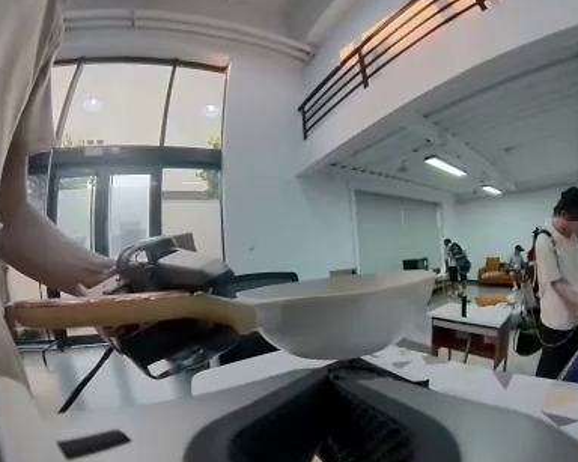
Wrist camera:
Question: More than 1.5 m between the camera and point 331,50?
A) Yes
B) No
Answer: A

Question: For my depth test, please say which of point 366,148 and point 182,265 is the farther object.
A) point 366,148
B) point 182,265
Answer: A

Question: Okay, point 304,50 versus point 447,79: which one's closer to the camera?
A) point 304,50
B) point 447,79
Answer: B

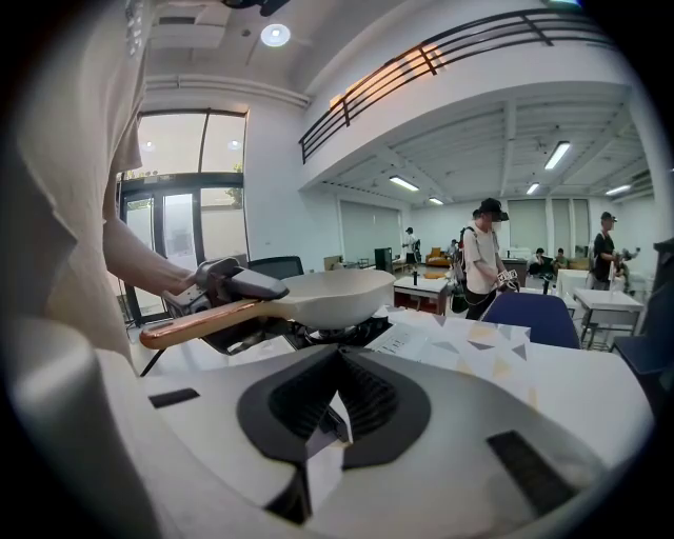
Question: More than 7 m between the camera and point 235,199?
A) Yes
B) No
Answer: B

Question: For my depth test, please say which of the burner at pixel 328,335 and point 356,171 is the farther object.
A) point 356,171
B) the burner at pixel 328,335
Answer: A

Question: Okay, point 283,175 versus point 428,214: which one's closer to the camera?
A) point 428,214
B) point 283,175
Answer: B

